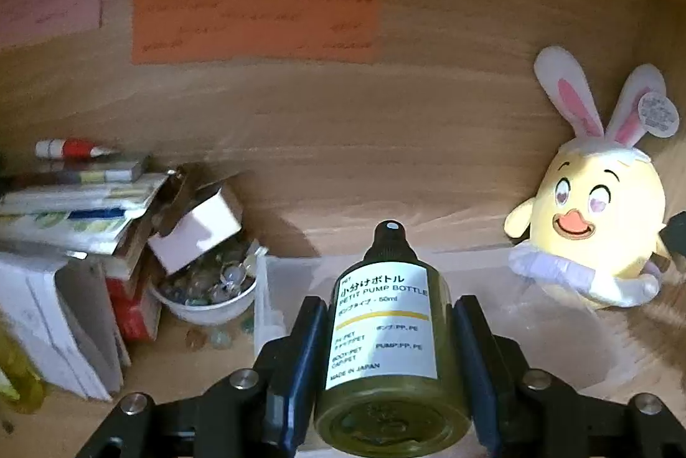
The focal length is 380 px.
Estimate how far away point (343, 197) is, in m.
0.376
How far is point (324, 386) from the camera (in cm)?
8.6
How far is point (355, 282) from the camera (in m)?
0.111
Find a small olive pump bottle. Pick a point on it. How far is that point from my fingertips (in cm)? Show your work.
Where the fingertips would meet: at (390, 310), depth ≈ 13.1 cm
Small olive pump bottle: at (390, 399), depth ≈ 8.0 cm
Ahead = object depth - fingertip depth = 8.0 - 13.1 = -5.1 cm
Right of the fingertips ≈ 0.0 cm
Down from the fingertips ≈ 0.8 cm
Total distance = √(ahead² + right² + down²) = √((-5.1)² + 0.0² + 0.8²) = 5.2 cm
